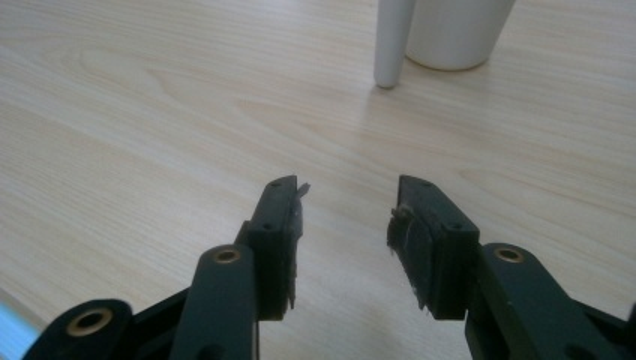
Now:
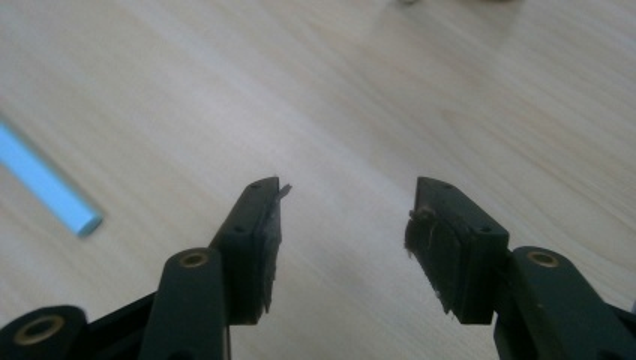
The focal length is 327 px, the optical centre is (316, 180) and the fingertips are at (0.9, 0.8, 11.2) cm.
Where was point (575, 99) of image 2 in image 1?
[581, 132]
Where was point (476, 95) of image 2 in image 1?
[485, 150]
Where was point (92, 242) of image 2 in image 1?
out of view
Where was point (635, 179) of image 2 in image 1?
out of view
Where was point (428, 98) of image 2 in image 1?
[440, 163]
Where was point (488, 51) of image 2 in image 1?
[477, 110]
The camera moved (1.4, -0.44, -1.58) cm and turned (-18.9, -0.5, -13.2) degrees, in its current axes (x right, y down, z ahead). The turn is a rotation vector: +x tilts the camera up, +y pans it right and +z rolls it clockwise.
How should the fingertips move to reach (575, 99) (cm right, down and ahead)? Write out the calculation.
Same point in image 1: (581, 132)
Lens distortion: small
Corrected for the turn = (581, 132) rotated by (18.9, 0.5, 13.2) degrees = (624, 83)
Shift in x = 624 - 575 = 49 px
Pixels from centre = 624 - 316 = 308 px
Depth = (focal length * move right - pixels from centre * move ahead) / shift = (327 * 1.4 - 308 * (-1.58)) / 49 = (457.8 - (-486.64)) / 49 = 944.44 / 49 = 19.3 cm
Right of the camera ~ 15.5 cm
Down from the camera ~ -4.9 cm
From the fingertips = (right, down, depth) - fingertips = (15.5, -4.9, 19.3) - (0.9, 0.8, 11.2) = (14.6, -5.7, 8.1) cm
If I closed now, would that point be between the fingertips? no
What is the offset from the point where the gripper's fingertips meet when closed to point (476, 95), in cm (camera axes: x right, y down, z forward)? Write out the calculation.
Same point in image 1: (485, 150)
Lens distortion: small
Corrected for the turn = (485, 150) rotated by (18.9, 0.5, 13.2) degrees = (516, 79)
Shift in x = 516 - 476 = 40 px
Pixels from centre = 516 - 316 = 200 px
Depth = (focal length * move right - pixels from centre * move ahead) / shift = (327 * 1.4 - 200 * (-1.58)) / 40 = (457.8 - (-316)) / 40 = 773.8 / 40 = 19.3 cm
Right of the camera = (x - centre x) * depth / focal length = (476 - 316) * 19.3 / 327 = 9.4 cm
Down from the camera = (y - centre y) * depth / focal length = (95 - 180) * 19.3 / 327 = -5.0 cm
From the fingertips = (right, down, depth) - fingertips = (9.4, -5.0, 19.3) - (0.9, 0.8, 11.2) = (8.5, -5.8, 8.1) cm
If I closed now, would that point be between the fingertips? no
